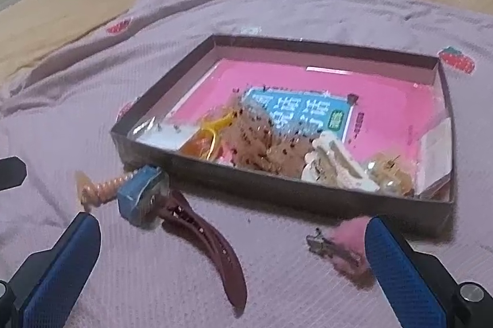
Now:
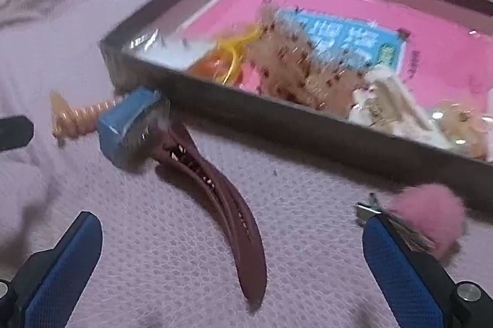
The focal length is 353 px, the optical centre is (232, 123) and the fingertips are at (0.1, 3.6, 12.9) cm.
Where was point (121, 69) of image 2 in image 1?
[129, 151]
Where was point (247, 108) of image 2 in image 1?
[225, 176]
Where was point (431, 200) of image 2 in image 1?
[359, 230]
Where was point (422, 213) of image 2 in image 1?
[351, 238]
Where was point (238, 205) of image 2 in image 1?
[223, 245]
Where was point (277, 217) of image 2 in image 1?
[251, 251]
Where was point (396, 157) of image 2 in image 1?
[336, 201]
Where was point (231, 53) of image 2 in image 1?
[212, 133]
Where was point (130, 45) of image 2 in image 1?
[133, 131]
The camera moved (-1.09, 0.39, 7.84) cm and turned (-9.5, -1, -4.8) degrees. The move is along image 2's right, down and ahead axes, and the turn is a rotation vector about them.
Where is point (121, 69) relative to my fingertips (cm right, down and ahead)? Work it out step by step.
Match in image 1: (129, 151)
Lens distortion: small
With the camera's turn undone = (129, 151) rotated by (9.5, 1, 4.8) degrees = (136, 84)
Parallax in x = 136 - 121 = 15 px
Pixels from centre = 136 - 232 = -96 px
Depth = (focal length · move right - pixels from centre · move ahead) / parallax = (353 · (-1.09) - (-96) · 7.84) / 15 = (-384.77 - (-752.64)) / 15 = 367.87 / 15 = 24.5 cm
Right of the camera ≈ -8.0 cm
Down from the camera ≈ -3.9 cm
From the fingertips = (right, down, depth) - fingertips = (-8.0, -3.9, 24.5) - (0.1, 3.6, 12.9) = (-8.1, -7.5, 11.6) cm
If I closed now, would that point be between the fingertips? no
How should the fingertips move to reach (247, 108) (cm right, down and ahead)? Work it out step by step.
Match in image 1: (225, 176)
Lens distortion: small
With the camera's turn undone = (225, 176) rotated by (9.5, 1, 4.8) degrees = (229, 117)
Parallax in x = 229 - 247 = -18 px
Pixels from centre = 229 - 232 = -3 px
Depth = (focal length · move right - pixels from centre · move ahead) / parallax = (353 · (-1.09) - (-3) · 7.84) / (-18) = (-384.77 - (-23.52)) / (-18) = -361.25 / (-18) = 20.1 cm
Right of the camera = (x - centre x) · depth / focal length = (247 - 232) · 20.1 / 353 = 0.9 cm
Down from the camera = (y - centre y) · depth / focal length = (108 - 123) · 20.1 / 353 = -0.9 cm
From the fingertips = (right, down, depth) - fingertips = (0.9, -0.9, 20.1) - (0.1, 3.6, 12.9) = (0.8, -4.5, 7.2) cm
If I closed now, would that point be between the fingertips? no
